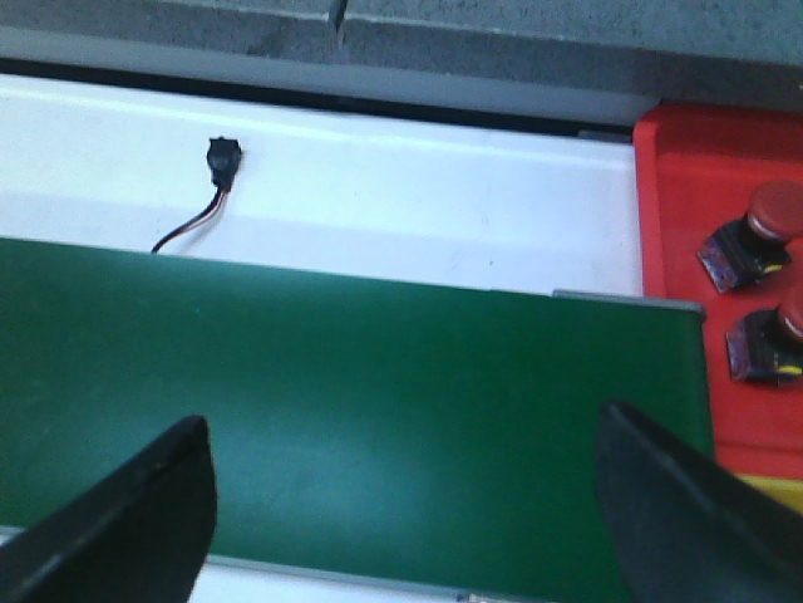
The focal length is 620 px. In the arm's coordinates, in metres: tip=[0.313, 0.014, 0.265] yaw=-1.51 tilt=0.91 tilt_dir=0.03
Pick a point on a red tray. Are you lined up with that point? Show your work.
Red tray: at (704, 157)
Where the gripper would land if it went straight down: (400, 575)
Offset right in the picture: about 0.220 m
Offset up in the picture: about 0.271 m
Picture right, in the arm's axes = (cos(yaw), sin(yaw)) = (cos(-1.51), sin(-1.51)) = (0.061, -0.998)
Picture up, in the arm's axes = (-sin(yaw), cos(yaw)) = (0.998, 0.061)
Move = offset right * picture right + offset up * picture up = 0.220 * (0.061, -0.998) + 0.271 * (0.998, 0.061) = (0.284, -0.203) m
New position = tip + move = (0.313, 0.014) + (0.284, -0.203) = (0.597, -0.189) m
Distance to move = sqrt(0.284^2 + (-0.203)^2) = 0.349 m
Lined up (within 0.02 m)? 0.349 >= 0.02, so no
